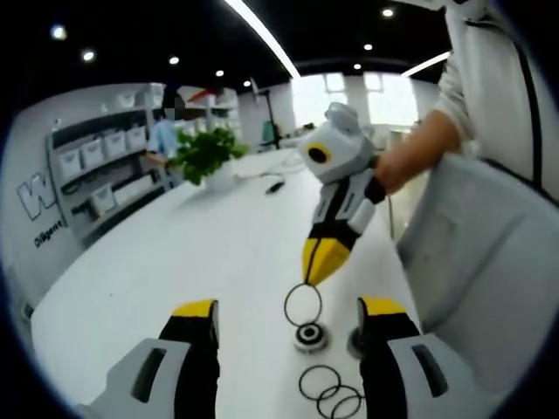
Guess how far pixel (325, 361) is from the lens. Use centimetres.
Roughly 15.2 cm from the viewpoint.
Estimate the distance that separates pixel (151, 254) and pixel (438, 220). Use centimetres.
Around 64.2 cm.
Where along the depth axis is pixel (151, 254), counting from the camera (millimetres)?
About 405 mm.
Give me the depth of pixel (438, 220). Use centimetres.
Its depth is about 22.0 cm.
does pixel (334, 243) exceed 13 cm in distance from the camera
yes
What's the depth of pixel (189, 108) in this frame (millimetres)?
It's about 2566 mm away.
